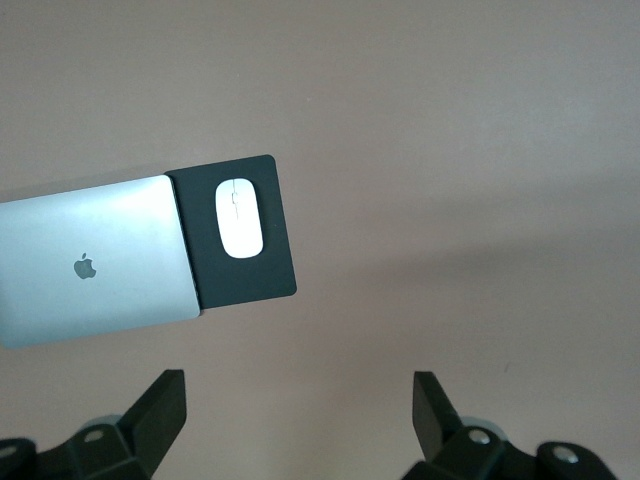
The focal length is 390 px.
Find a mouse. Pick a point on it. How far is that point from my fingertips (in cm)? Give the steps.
Where the fingertips would meet: pixel (298, 390), depth ≈ 16.4 cm
Mouse: pixel (240, 218), depth ≈ 55.4 cm
Forward = object depth - fingertip depth = 55.4 - 16.4 = 39.0 cm
Right of the fingertips ≈ -10.8 cm
Down from the fingertips ≈ -9.9 cm
Total distance = √(forward² + right² + down²) = √(39.0² + (-10.8)² + (-9.9)²) = 41.7 cm
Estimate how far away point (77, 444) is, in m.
0.104
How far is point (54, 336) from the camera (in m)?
0.576
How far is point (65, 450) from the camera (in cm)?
10.5
